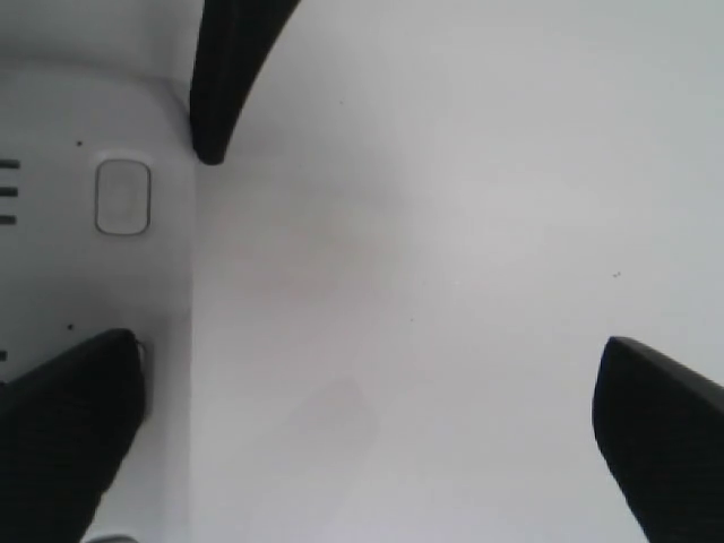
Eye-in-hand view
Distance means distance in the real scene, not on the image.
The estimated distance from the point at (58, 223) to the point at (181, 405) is 0.043 m.
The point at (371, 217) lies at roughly 0.158 m from the camera.
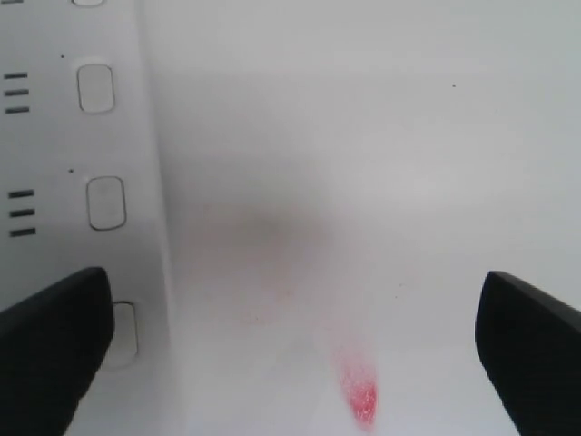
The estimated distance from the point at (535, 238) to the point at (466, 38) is 0.103 m.
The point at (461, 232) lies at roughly 0.203 m from the camera.
